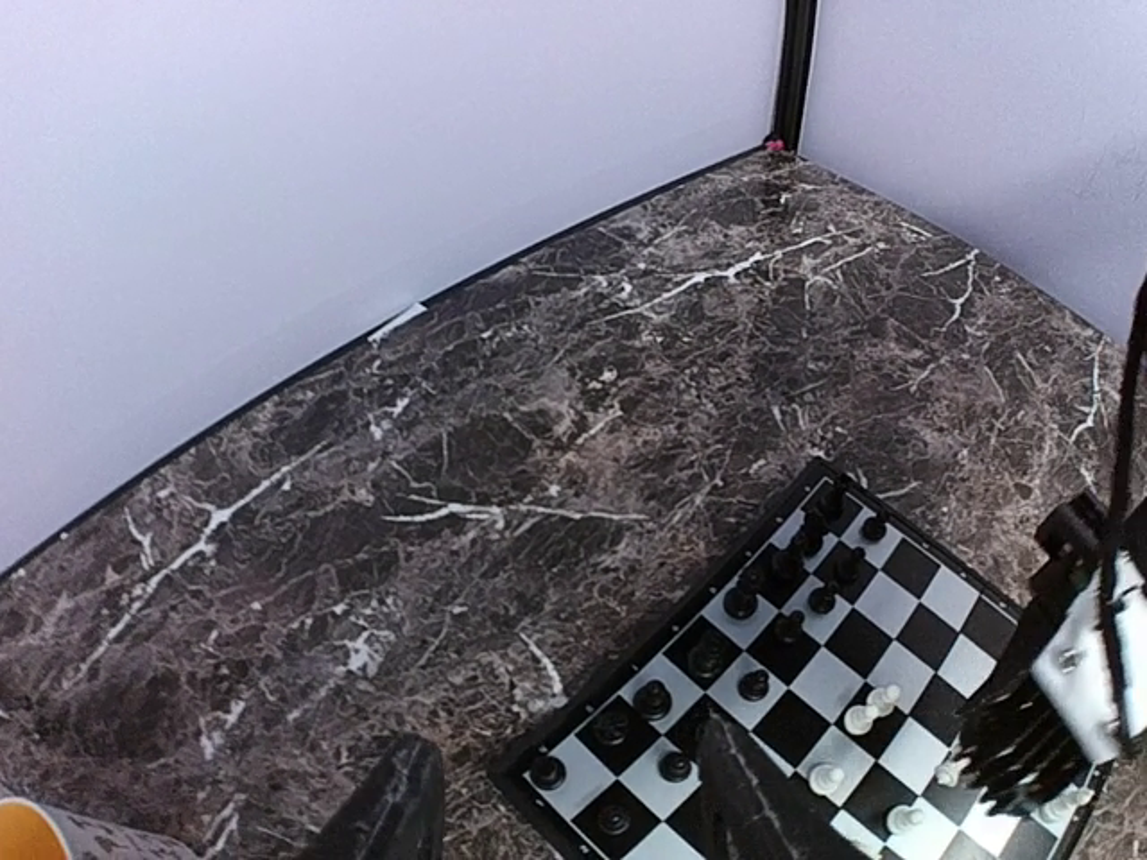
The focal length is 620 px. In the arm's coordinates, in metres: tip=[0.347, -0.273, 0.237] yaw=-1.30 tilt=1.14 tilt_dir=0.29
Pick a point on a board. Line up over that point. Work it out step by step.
Board: at (918, 626)
Spot straight below the gripper: (588, 834)
Gap right in the image ≈ 0.193 m
Gap up in the image ≈ 0.092 m
Image right, in the arm's axes = (cos(yaw), sin(yaw)) = (cos(-1.30), sin(-1.30)) = (0.267, -0.964)
Image up, in the arm's axes = (-sin(yaw), cos(yaw)) = (0.964, 0.267)
Move = gap right × image right + gap up × image up = 0.193 × (0.267, -0.964) + 0.092 × (0.964, 0.267) = (0.140, -0.161) m
New position = tip + move = (0.347, -0.273) + (0.140, -0.161) = (0.487, -0.434) m
Length of the move = √(0.140² + (-0.161)²) = 0.213 m
Lined up before moving (within 0.02 m)? 0.213 ≥ 0.02, so no
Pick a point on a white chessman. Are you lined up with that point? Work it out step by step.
White chessman: at (886, 697)
Spot straight below the gripper: (588, 834)
Gap right in the image ≈ 0.154 m
Gap up in the image ≈ 0.051 m
Image right, in the arm's axes = (cos(yaw), sin(yaw)) = (cos(-1.30), sin(-1.30)) = (0.267, -0.964)
Image up, in the arm's axes = (-sin(yaw), cos(yaw)) = (0.964, 0.267)
Move = gap right × image right + gap up × image up = 0.154 × (0.267, -0.964) + 0.051 × (0.964, 0.267) = (0.090, -0.135) m
New position = tip + move = (0.347, -0.273) + (0.090, -0.135) = (0.437, -0.408) m
Length of the move = √(0.090² + (-0.135)²) = 0.162 m
Lined up (within 0.02 m)? 0.162 ≥ 0.02, so no
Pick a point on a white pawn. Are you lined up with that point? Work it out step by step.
White pawn: at (902, 819)
Spot straight below the gripper: (588, 834)
Gap right in the image ≈ 0.156 m
Gap up in the image ≈ -0.014 m (as if seen from straight overhead; perspective puts the point's pixel above the landing spot)
Image right, in the arm's axes = (cos(yaw), sin(yaw)) = (cos(-1.30), sin(-1.30)) = (0.267, -0.964)
Image up, in the arm's axes = (-sin(yaw), cos(yaw)) = (0.964, 0.267)
Move = gap right × image right + gap up × image up = 0.156 × (0.267, -0.964) + (-0.014) × (0.964, 0.267) = (0.028, -0.154) m
New position = tip + move = (0.347, -0.273) + (0.028, -0.154) = (0.375, -0.427) m
Length of the move = √(0.028² + (-0.154)²) = 0.157 m
Lined up (within 0.02 m)? 0.157 ≥ 0.02, so no
